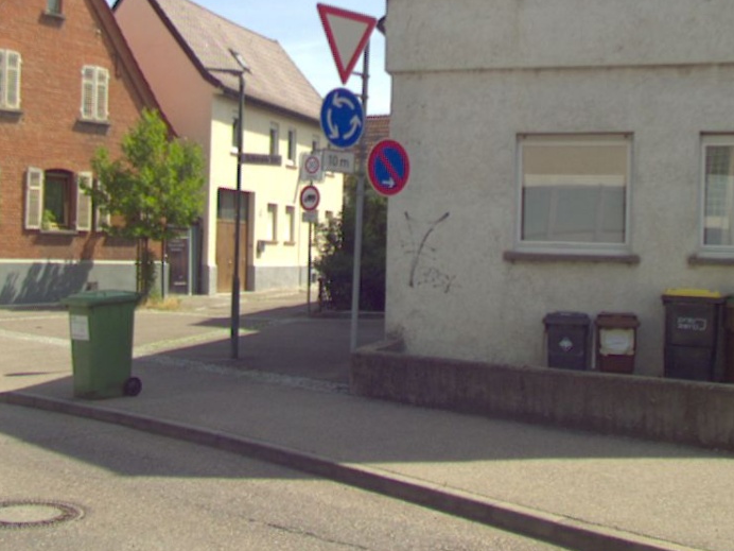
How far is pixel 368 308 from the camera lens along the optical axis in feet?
79.7

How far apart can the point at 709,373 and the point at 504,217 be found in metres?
2.59

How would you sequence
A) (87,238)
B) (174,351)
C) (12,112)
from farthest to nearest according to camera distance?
(87,238) → (12,112) → (174,351)

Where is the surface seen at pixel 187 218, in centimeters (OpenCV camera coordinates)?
(-450, -139, 2608)

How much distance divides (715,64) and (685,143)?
83 cm

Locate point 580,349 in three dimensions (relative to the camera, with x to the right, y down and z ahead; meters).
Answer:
(2.14, 0.73, 10.99)

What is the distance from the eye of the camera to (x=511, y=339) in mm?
11597

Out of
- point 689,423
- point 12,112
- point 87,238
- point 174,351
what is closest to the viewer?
point 689,423

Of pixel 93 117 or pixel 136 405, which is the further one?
pixel 93 117

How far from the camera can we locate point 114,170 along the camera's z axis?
27931 millimetres

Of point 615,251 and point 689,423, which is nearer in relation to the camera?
point 689,423

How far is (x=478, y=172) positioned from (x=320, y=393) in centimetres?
290

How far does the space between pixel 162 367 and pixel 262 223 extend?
20.6 m

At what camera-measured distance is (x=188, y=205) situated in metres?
26.6

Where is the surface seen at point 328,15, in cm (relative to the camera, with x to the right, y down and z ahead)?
(-39, -248, 1026)

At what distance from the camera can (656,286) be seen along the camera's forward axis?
1126 centimetres

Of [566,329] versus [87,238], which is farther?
[87,238]

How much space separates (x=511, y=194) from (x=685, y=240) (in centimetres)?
183

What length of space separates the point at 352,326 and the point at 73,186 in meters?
9.01

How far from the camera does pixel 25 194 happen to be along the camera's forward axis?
25.8 metres

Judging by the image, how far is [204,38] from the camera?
3458 centimetres

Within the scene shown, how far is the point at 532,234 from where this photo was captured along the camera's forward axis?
11741mm

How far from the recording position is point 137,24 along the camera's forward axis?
32.2m
